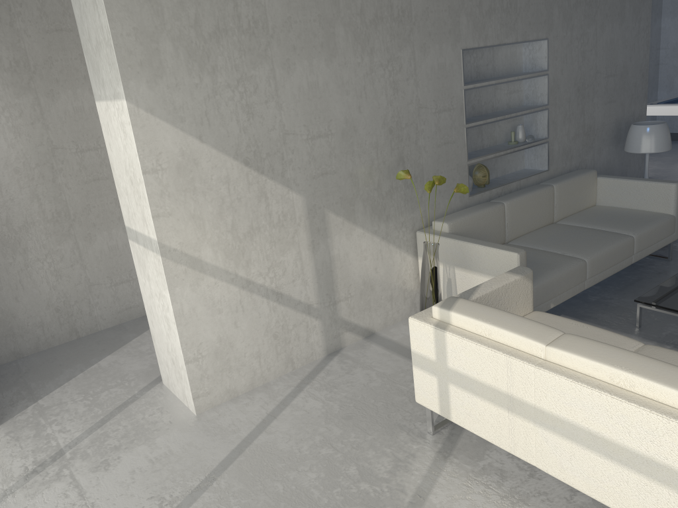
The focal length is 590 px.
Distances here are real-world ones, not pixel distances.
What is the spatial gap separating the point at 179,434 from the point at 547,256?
2.41 meters

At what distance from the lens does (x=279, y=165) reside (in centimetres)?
315

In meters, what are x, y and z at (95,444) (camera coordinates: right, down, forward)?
(-1.24, 0.97, 2.99)

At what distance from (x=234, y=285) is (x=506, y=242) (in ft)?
6.55

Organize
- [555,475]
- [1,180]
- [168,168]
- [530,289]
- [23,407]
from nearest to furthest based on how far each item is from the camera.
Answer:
[555,475] → [168,168] → [530,289] → [23,407] → [1,180]

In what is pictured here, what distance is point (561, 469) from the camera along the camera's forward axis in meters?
2.12

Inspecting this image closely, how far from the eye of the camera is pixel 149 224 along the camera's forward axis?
2837 millimetres

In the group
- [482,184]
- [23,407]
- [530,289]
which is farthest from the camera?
[482,184]

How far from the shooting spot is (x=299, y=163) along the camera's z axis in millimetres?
3226

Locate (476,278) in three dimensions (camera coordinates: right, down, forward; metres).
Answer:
(0.82, 0.15, 3.50)

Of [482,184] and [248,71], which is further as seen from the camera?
[482,184]

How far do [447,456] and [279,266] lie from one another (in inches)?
52.9

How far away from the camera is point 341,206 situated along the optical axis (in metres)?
3.45

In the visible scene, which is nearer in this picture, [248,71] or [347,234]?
[248,71]

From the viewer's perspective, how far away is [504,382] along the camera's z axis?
223cm

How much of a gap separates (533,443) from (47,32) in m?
3.76

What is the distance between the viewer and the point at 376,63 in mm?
3413

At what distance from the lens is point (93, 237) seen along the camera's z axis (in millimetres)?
4225

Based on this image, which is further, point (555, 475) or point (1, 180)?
point (1, 180)

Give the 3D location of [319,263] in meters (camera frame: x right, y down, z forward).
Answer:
(-0.11, 0.06, 3.44)

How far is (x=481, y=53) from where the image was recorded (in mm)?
4227

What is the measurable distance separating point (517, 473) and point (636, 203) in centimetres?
283

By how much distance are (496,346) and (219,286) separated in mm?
1488
